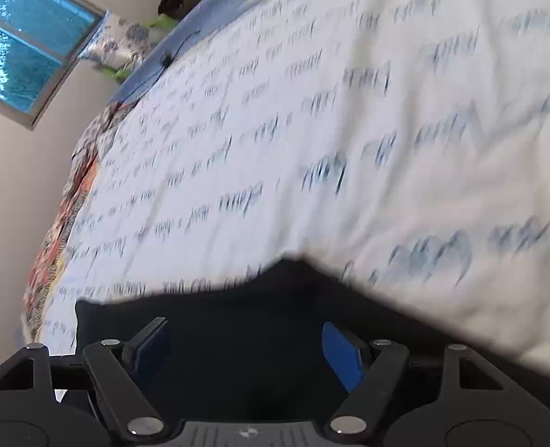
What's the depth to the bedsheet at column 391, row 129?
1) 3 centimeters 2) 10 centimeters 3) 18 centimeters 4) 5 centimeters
3
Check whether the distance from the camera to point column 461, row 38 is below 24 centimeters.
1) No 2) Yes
2
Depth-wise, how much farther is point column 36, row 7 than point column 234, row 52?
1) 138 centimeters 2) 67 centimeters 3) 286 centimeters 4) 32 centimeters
1
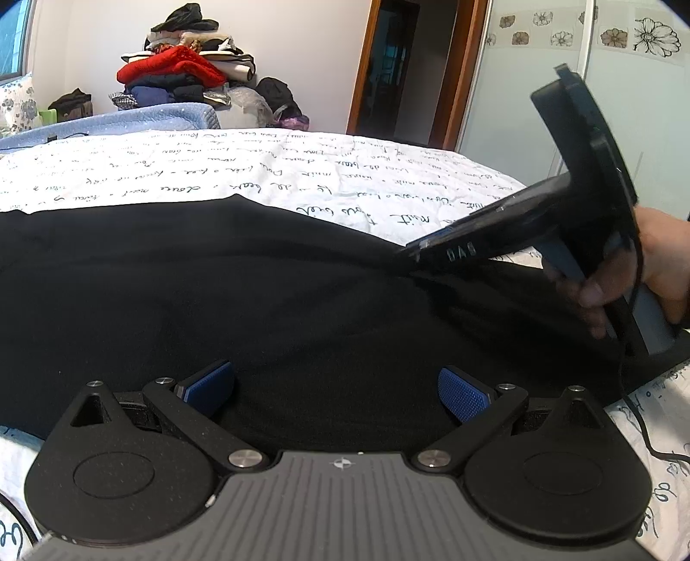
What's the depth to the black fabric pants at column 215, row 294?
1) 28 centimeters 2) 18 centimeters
2
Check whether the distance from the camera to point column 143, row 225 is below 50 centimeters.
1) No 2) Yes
2
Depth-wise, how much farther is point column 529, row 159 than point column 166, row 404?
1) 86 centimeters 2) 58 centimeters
1
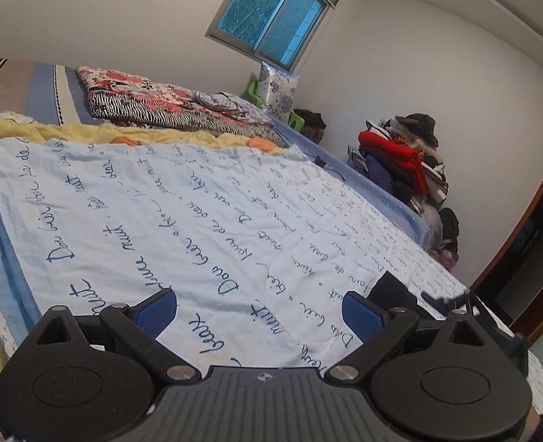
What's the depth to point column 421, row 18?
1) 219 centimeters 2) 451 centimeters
1
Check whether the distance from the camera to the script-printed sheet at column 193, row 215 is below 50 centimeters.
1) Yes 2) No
1
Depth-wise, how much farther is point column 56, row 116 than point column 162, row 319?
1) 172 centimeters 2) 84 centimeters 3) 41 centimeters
3
